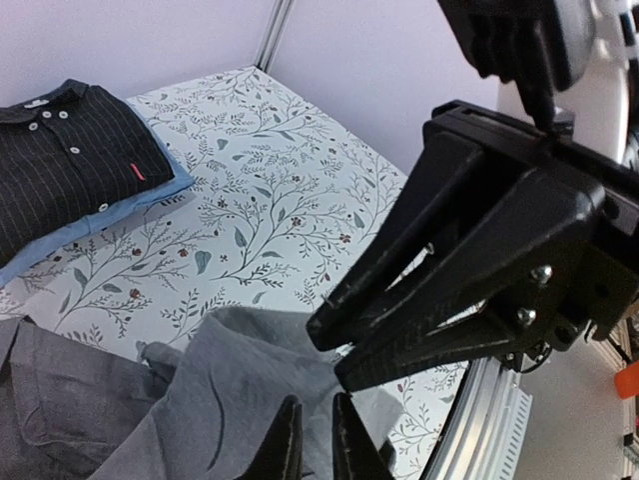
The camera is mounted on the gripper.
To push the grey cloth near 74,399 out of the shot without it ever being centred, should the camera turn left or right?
right
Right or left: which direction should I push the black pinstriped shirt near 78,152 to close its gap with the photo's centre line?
right
